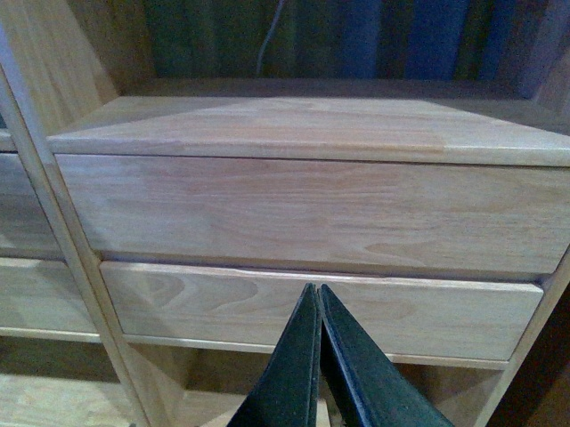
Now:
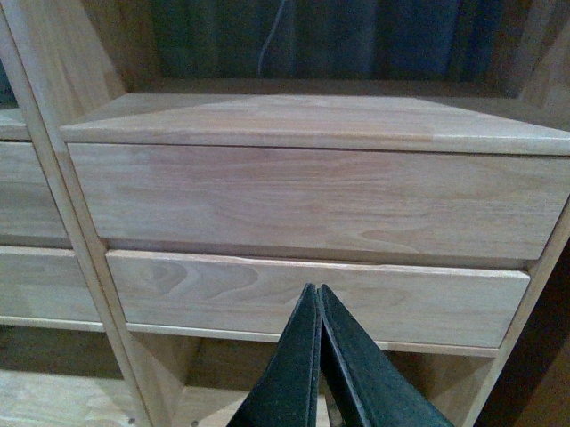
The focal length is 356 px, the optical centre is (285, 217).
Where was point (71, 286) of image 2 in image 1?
[65, 297]
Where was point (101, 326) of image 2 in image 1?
[98, 337]
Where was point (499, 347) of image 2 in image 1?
[508, 360]
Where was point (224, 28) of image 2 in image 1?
[222, 25]
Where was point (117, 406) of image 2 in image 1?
[117, 411]
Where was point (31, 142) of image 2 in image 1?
[17, 153]
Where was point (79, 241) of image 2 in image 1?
[72, 253]
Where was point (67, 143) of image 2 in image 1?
[55, 154]
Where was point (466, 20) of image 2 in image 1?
[475, 16]
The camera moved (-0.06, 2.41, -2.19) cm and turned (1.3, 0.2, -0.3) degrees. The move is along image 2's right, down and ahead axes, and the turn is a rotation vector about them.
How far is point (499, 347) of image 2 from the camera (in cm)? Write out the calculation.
Match in image 1: (508, 360)
Lens distortion: small
Without the rotation = (508, 360) rotated by (-1.3, -0.2, 0.3) degrees = (508, 370)
Shift in y = 370 - 347 = 23 px
Pixels from centre = 370 - 217 = 153 px
Depth = (focal length × move down - pixels from centre × move ahead) / shift = (356 × 2.41 - 153 × (-2.19)) / 23 = (857.96 - (-335.07)) / 23 = 1193.03 / 23 = 51.9 cm
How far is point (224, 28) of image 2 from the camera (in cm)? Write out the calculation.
Match in image 1: (222, 25)
Lens distortion: small
Without the rotation = (222, 25) rotated by (-1.3, -0.2, 0.3) degrees = (222, 35)
Shift in y = 35 - 28 = 7 px, too small to triangulate
Depth ≈ 71.1 cm
